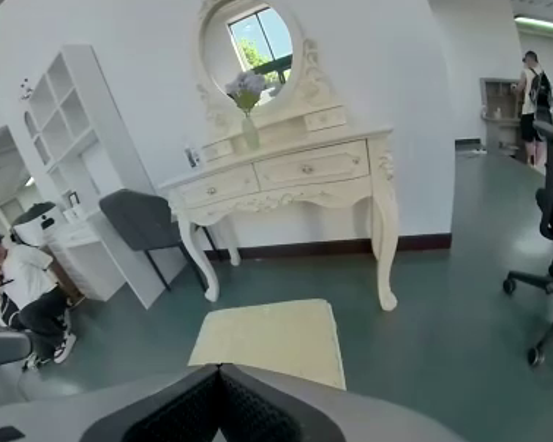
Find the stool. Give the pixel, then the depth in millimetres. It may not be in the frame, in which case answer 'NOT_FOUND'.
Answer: column 268, row 338, 494 mm
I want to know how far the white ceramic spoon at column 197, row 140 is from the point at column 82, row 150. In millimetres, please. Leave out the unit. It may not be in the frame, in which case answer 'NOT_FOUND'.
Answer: NOT_FOUND
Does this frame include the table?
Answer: yes
